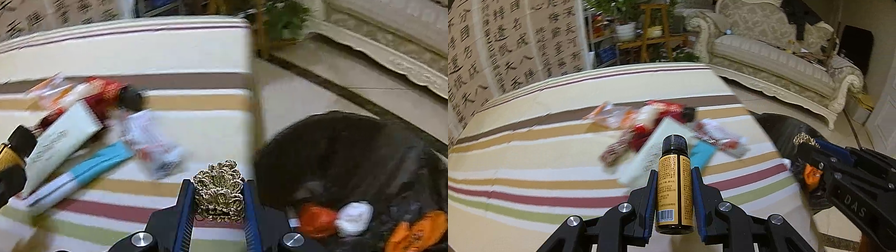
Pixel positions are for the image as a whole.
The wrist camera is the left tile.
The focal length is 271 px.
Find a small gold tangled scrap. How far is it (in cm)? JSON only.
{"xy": [219, 194], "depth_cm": 11.5}
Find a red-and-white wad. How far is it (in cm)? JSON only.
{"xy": [333, 219], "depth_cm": 30.1}
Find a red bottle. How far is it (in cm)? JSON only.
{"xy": [106, 95], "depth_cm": 23.6}
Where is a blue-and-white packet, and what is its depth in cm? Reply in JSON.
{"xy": [83, 176], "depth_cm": 18.0}
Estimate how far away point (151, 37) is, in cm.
36.5
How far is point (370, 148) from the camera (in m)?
0.332
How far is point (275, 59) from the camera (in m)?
1.500
